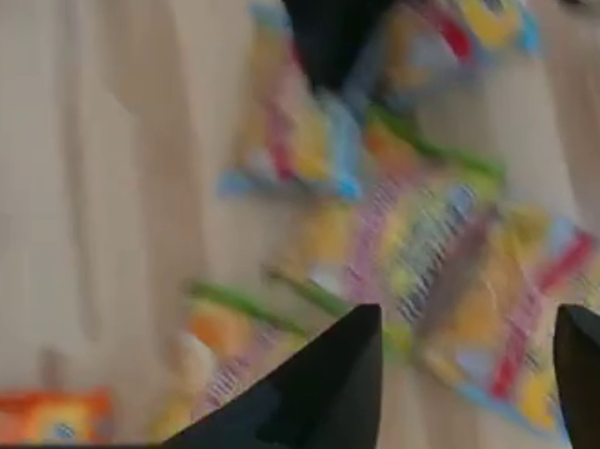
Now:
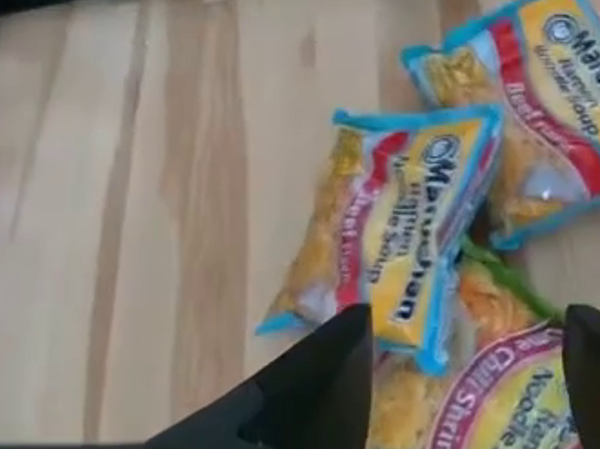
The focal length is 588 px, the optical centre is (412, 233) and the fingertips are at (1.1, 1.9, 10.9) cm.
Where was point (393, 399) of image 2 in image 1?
[319, 222]
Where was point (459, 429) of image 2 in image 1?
[371, 237]
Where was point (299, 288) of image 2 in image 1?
[242, 153]
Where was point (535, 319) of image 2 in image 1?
[421, 156]
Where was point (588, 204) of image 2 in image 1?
[458, 71]
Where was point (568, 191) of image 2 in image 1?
[440, 61]
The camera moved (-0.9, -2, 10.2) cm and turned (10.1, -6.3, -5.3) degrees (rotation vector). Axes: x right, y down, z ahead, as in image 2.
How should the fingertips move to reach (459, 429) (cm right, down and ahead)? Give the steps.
Same point in image 1: (371, 237)
Lens distortion: small
Without the rotation = (371, 237) rotated by (-10.1, 6.3, 5.3) degrees = (431, 341)
Disparity in y = 341 - 429 = -88 px
Pixels from centre = 341 - 233 = 108 px
Depth = (focal length * move down - pixels from centre * move ahead) / disparity = (588 * (-2) - 108 * 10.2) / (-88) = (-1176 - 1101.6) / (-88) = -2277.6 / (-88) = 25.9 cm
Right of the camera = (x - centre x) * depth / focal length = (459 - 412) * 25.9 / 588 = 2.1 cm
Down from the camera = (y - centre y) * depth / focal length = (429 - 233) * 25.9 / 588 = 8.6 cm
Offset = (right, down, depth) - fingertips = (2.1, 8.6, 25.9) - (1.1, 1.9, 10.9) = (1.0, 6.7, 15.0) cm
If I closed now, would that point be between the fingertips? no
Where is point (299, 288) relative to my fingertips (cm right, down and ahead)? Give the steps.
Same point in image 1: (242, 153)
Lens distortion: small
Without the rotation = (242, 153) rotated by (-10.1, 6.3, 5.3) degrees = (315, 246)
Disparity in y = 246 - 288 = -42 px
Pixels from centre = 246 - 233 = 13 px
Depth = (focal length * move down - pixels from centre * move ahead) / disparity = (588 * (-2) - 13 * 10.2) / (-42) = (-1176 - 132.6) / (-42) = -1308.6 / (-42) = 31.2 cm
Right of the camera = (x - centre x) * depth / focal length = (299 - 412) * 31.2 / 588 = -6.0 cm
Down from the camera = (y - centre y) * depth / focal length = (288 - 233) * 31.2 / 588 = 2.9 cm
Offset = (right, down, depth) - fingertips = (-6.0, 2.9, 31.2) - (1.1, 1.9, 10.9) = (-7.1, 1.0, 20.3) cm
If I closed now, would that point be between the fingertips? no
